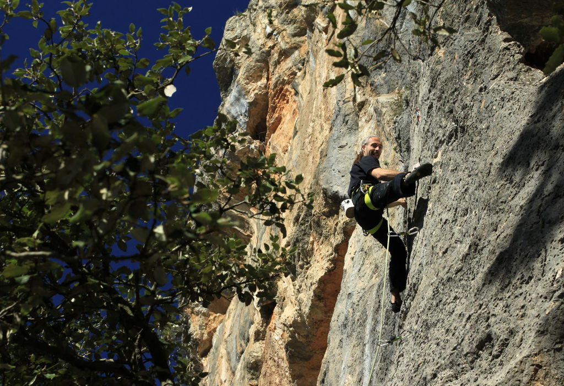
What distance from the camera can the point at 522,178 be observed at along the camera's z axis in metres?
3.84

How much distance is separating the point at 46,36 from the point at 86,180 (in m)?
3.21

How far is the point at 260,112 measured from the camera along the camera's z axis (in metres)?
16.0

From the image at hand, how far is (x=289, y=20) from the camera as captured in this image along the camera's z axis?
46.8ft

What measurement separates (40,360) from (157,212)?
2396 mm

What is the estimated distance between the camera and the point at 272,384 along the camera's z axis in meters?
10.2

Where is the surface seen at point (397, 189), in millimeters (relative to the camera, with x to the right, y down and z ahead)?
(1058, -30, 5402)

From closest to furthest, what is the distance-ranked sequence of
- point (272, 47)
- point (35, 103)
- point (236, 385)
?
1. point (35, 103)
2. point (236, 385)
3. point (272, 47)

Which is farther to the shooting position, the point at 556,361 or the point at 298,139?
the point at 298,139

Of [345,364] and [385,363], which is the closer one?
[385,363]

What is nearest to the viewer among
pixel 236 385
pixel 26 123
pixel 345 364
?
pixel 26 123

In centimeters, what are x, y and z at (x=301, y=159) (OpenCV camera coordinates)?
(37, -63, 1124)

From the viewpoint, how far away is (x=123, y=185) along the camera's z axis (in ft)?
8.75

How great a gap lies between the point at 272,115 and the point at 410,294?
1055cm

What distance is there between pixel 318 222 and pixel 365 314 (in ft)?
10.1

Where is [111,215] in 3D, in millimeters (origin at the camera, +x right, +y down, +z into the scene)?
(-791, 105, 2736)

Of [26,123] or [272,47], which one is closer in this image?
[26,123]

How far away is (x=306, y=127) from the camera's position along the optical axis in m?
11.5

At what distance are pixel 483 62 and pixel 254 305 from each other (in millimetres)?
8233

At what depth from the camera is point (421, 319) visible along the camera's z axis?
4.51 metres

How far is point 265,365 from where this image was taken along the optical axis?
1061 cm

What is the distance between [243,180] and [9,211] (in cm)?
208

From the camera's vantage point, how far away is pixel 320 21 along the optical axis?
11.6 meters
